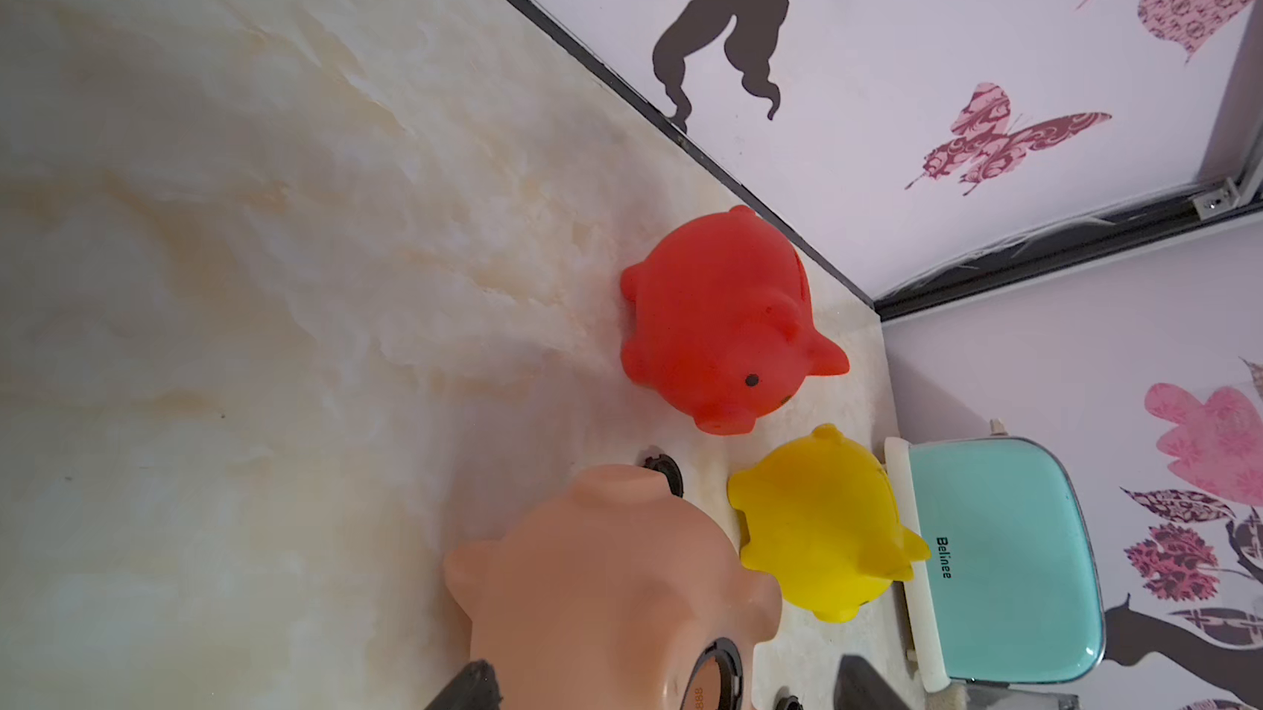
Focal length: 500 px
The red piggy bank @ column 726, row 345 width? 11.2 cm
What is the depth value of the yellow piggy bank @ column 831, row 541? 31.5 cm
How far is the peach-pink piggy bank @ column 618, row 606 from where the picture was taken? 14.5 cm
